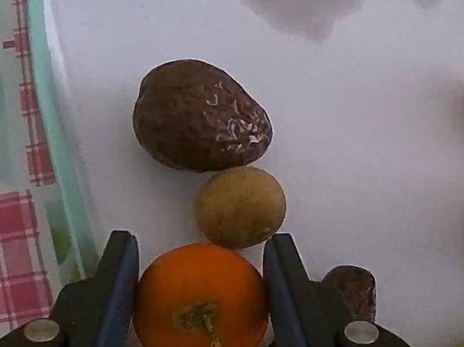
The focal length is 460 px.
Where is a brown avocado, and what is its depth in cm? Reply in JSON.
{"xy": [199, 117], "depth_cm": 13.0}
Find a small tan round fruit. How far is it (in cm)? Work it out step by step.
Pixel: (240, 206)
Endpoints: (195, 221), (284, 195)
Span in pixels = sqrt((284 - 195)^2 + (221 - 195)^2) = 93 px
True span ≈ 2.6 cm
Distance from the camera = focal length * true span / span in pixels = 460 * 2.6 / 93 = 12.9 cm
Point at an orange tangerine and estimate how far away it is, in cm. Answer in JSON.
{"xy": [199, 318], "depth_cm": 10.0}
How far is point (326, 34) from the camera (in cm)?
18.2
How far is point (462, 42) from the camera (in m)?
0.195
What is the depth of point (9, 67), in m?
0.161
